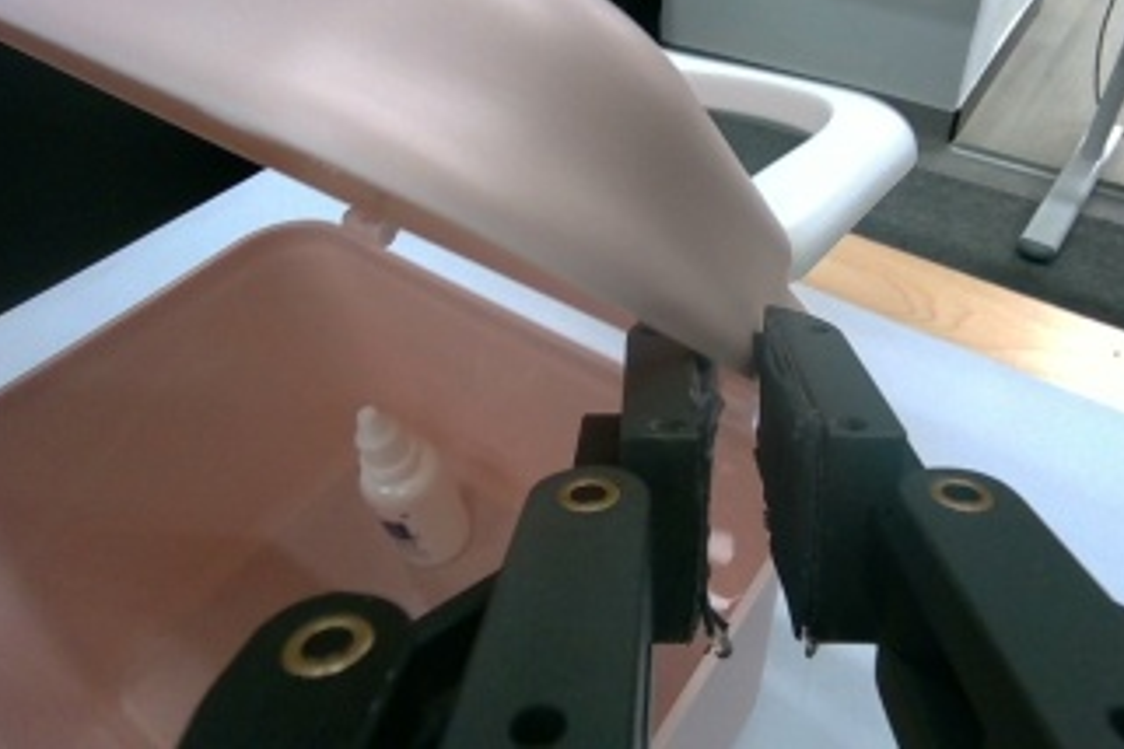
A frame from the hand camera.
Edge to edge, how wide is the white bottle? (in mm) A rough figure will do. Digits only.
28
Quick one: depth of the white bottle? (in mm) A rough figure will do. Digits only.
286
